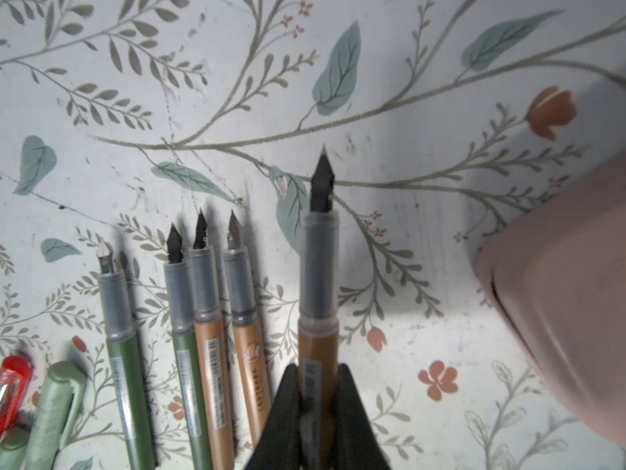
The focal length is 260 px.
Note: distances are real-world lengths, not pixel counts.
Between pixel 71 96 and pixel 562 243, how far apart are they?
0.637 ft

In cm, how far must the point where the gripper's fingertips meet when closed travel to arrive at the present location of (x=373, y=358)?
3.0

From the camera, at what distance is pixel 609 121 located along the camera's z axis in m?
0.085

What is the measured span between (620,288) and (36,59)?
0.763ft

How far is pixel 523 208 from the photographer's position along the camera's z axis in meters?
0.095

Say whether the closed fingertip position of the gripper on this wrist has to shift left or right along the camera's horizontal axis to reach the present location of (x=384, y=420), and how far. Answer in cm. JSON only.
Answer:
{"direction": "right", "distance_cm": 2.9}

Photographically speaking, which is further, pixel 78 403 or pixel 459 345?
pixel 78 403

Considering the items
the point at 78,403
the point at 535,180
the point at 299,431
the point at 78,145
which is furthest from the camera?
the point at 78,403

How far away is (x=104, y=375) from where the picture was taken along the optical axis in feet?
0.483

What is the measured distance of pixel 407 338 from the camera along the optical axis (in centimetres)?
11.1

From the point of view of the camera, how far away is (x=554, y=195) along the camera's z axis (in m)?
0.093

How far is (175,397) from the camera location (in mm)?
140

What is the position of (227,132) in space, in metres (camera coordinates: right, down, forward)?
(-0.036, -0.040, 0.111)

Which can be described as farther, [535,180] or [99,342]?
[99,342]

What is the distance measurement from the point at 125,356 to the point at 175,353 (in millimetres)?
29

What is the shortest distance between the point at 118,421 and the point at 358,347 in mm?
142

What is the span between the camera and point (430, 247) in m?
0.103

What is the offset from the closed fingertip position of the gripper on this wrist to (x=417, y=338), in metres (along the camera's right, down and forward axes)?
(0.040, -0.009, 0.014)

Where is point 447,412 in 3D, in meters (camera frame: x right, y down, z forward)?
(0.059, 0.072, 0.114)

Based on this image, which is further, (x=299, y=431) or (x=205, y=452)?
(x=205, y=452)

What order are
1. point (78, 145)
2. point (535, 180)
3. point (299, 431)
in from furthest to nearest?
point (78, 145) > point (535, 180) > point (299, 431)

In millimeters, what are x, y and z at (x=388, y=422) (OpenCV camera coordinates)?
(34, 79, 119)

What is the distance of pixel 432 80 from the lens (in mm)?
93

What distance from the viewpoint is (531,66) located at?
0.285 ft

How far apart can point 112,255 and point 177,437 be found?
0.097 metres

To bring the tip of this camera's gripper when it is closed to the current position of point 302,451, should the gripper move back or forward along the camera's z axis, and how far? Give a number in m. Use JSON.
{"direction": "back", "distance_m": 0.035}

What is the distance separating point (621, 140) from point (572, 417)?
0.101 m
